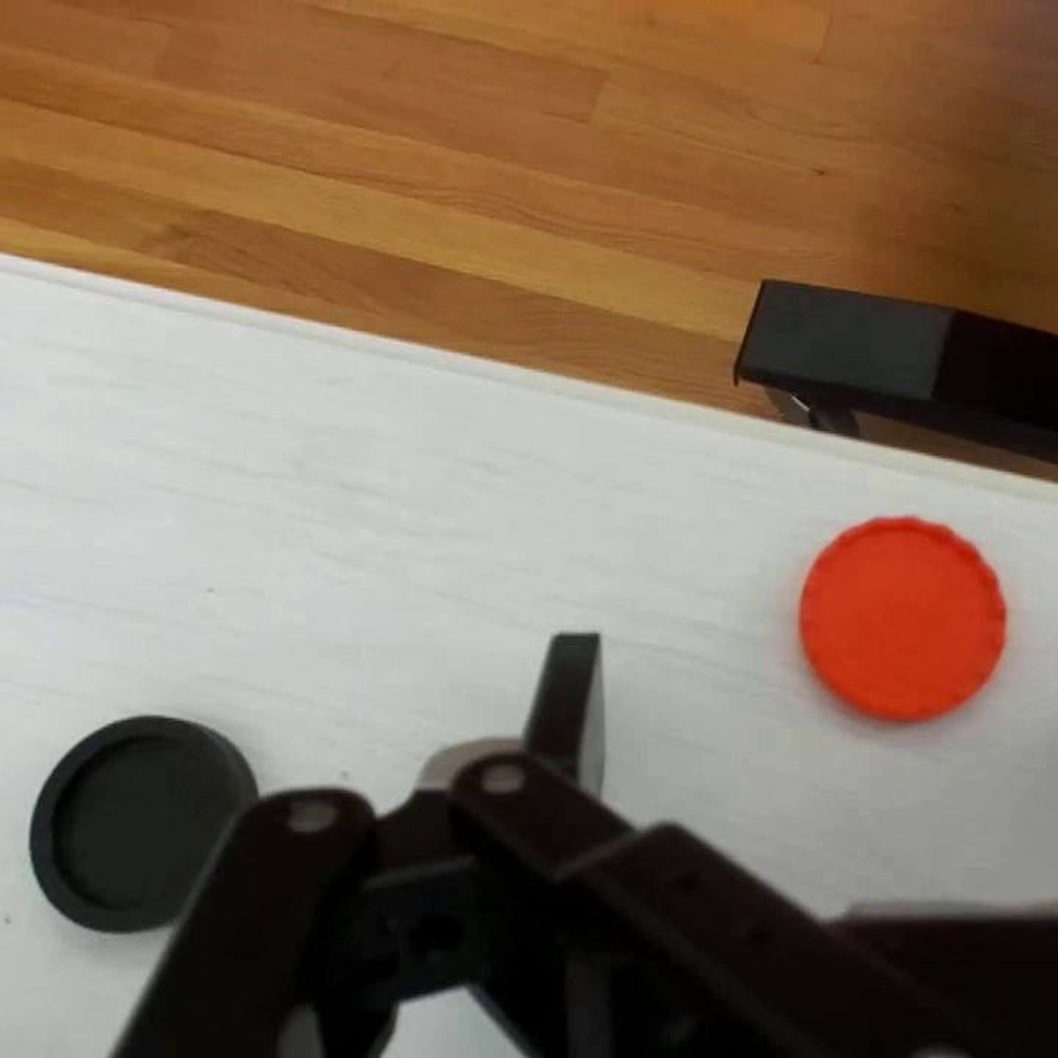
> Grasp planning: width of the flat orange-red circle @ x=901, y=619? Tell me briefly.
Best guess: 3.2 centimetres.
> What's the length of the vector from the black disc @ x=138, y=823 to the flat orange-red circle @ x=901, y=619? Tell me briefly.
roughly 11.8 centimetres
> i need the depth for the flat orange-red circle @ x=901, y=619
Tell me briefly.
Roughly 16.6 centimetres from the viewpoint.
